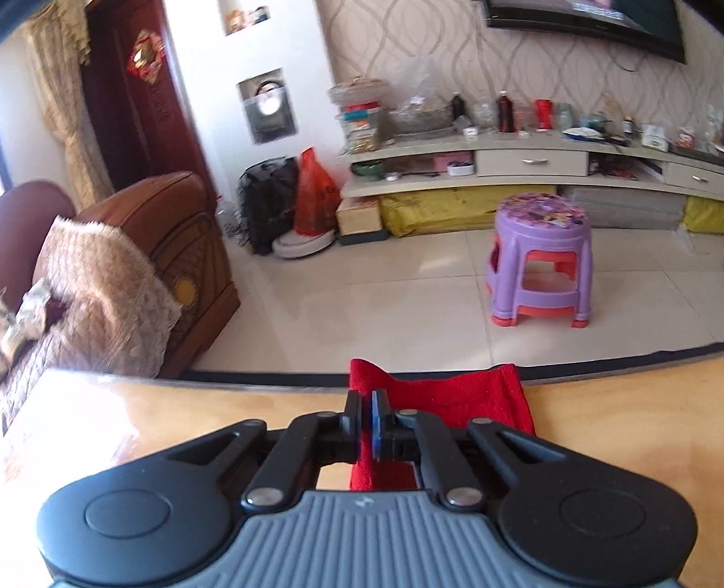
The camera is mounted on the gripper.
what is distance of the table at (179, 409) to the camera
21.6 cm
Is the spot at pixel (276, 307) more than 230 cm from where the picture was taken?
no
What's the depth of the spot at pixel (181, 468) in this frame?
6.0 cm
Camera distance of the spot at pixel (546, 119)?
118.2 cm
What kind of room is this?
It looks like a living room in a home.
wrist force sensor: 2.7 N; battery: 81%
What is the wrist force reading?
2.7 N
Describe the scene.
A gripper is over a light wood-coloured surface with a red cloth on it. Behind it is a tiled floor with a purple stool, a brown sofa on the left and a long, low cabinet holding many items. Part of a screen shows on the patterned wall above the cabinet.
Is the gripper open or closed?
Closed, or nearly so
